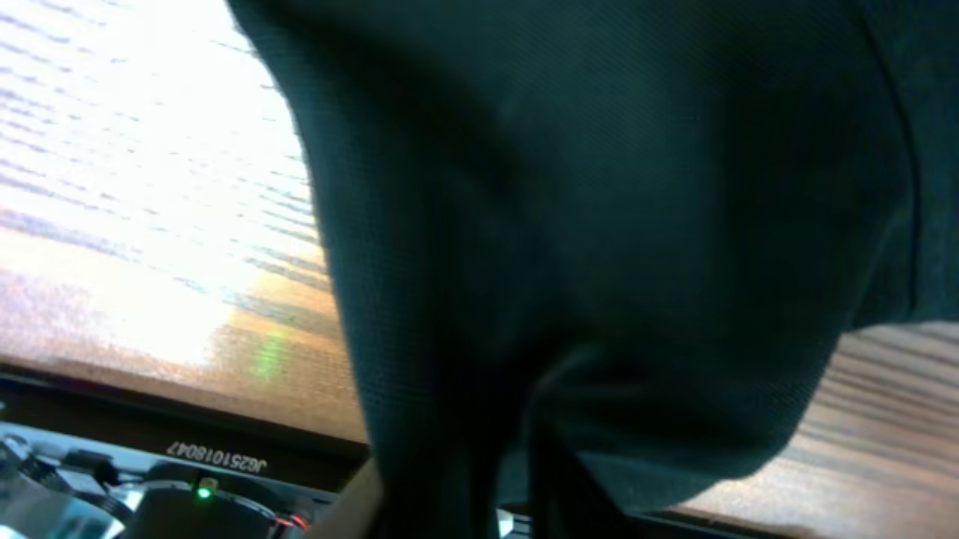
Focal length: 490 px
Measure how far the dark green corduroy garment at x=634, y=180 is from the gripper's fingertips. A rough figure will do.
Answer:
It's 3 inches.
